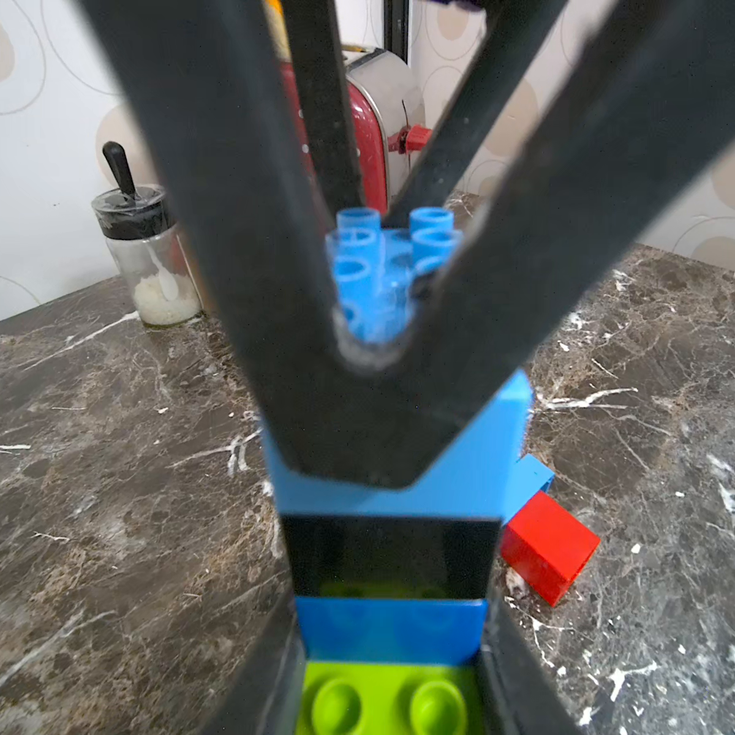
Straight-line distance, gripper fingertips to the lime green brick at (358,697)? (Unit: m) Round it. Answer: Around 0.03m, I'd say.
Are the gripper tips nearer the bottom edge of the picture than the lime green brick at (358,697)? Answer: No.
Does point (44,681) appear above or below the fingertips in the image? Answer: Point (44,681) appears below the fingertips in the image.
